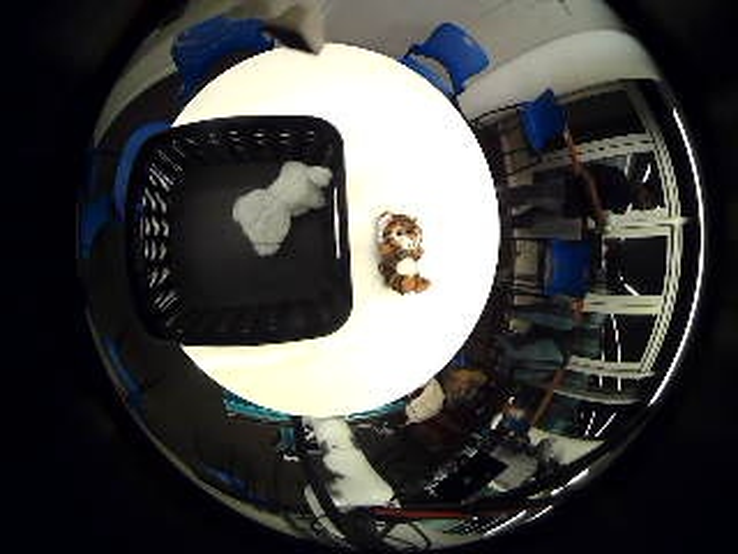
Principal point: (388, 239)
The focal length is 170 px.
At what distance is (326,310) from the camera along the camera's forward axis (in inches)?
9.97

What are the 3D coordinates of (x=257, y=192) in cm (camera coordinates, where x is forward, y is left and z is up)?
(22.6, 21.4, 6.4)

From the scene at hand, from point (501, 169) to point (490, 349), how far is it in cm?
256.9

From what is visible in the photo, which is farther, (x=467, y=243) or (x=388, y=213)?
(x=467, y=243)

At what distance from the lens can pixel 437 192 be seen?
481 mm

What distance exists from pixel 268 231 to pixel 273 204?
4.1cm

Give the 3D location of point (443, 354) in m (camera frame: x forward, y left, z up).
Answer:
(0.473, -0.166, -0.388)

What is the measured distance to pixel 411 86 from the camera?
46.1 centimetres

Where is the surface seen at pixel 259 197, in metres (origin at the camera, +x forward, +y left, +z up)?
(0.221, 0.204, 0.055)

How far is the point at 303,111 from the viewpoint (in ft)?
1.02

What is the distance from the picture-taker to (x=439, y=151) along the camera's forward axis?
49.5cm

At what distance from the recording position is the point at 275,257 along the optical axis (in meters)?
0.28

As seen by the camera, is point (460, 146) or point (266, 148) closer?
point (266, 148)

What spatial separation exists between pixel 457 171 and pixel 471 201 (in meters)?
0.11

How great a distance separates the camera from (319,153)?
0.27 m

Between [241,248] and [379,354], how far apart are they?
383 millimetres

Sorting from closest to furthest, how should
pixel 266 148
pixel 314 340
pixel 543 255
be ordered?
pixel 266 148, pixel 314 340, pixel 543 255

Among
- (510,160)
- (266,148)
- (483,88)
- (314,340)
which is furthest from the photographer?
(510,160)

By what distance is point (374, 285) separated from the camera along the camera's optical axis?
0.38 metres

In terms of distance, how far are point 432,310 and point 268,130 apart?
1.755 feet

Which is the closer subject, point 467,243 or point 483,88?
point 467,243

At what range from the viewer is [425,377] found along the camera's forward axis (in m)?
0.44

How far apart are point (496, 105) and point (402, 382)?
7.843 feet
